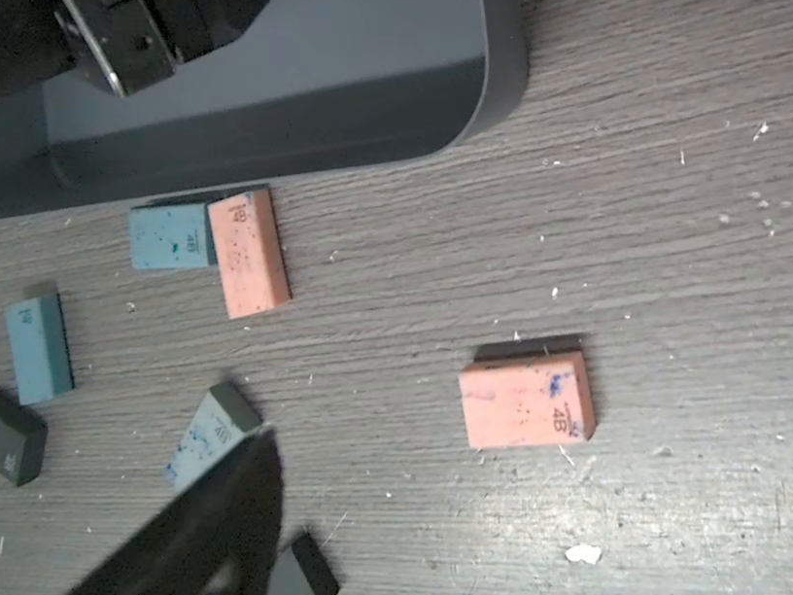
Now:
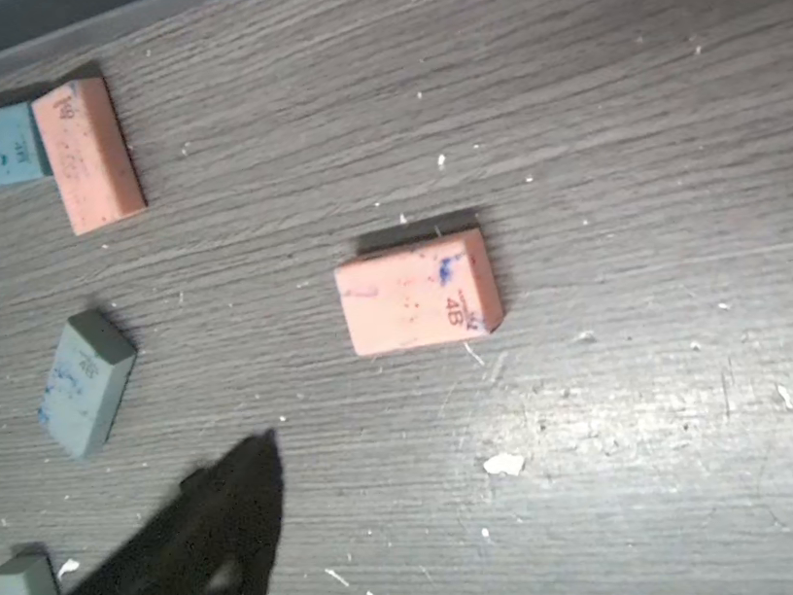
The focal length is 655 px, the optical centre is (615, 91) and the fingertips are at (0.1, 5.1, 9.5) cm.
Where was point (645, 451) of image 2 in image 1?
[707, 553]
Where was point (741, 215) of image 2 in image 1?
out of view
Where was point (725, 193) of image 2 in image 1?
[787, 347]
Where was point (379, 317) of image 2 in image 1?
[493, 417]
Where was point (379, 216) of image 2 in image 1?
[496, 331]
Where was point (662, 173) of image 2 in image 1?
[737, 325]
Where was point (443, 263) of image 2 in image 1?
[554, 379]
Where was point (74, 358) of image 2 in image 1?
[211, 423]
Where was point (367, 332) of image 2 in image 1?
[482, 429]
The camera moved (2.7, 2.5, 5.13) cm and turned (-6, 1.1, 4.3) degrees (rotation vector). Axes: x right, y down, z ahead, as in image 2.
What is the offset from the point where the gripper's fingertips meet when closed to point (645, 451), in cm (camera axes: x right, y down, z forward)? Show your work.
Match in image 1: (707, 553)
Lens distortion: small
Without the rotation = (707, 553) rotated by (6, -1.1, -4.3) degrees = (718, 449)
Parallax in x = 718 - 645 = 73 px
Pixels from centre = 718 - 615 = 103 px
Depth = (focal length * move right - pixels from centre * move ahead) / parallax = (655 * 2.7 - 103 * 5.13) / 73 = (1768.5 - 528.39) / 73 = 1240.11 / 73 = 17.0 cm
Right of the camera ≈ 0.8 cm
Down from the camera ≈ 8.7 cm
Offset = (right, down, depth) - fingertips = (0.8, 8.7, 17.0) - (0.1, 5.1, 9.5) = (0.7, 3.6, 7.5) cm
Between the fingers? no
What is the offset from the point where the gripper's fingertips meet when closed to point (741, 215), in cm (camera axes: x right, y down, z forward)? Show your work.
Match in image 1: out of view, so can't triangulate
Estimated depth ≈ 15.4 cm
Right of the camera ≈ 3.0 cm
Down from the camera ≈ 2.7 cm
Offset = (right, down, depth) - fingertips = (3.0, 2.7, 15.4) - (0.1, 5.1, 9.5) = (2.9, -2.4, 5.9) cm
Between the fingers? no
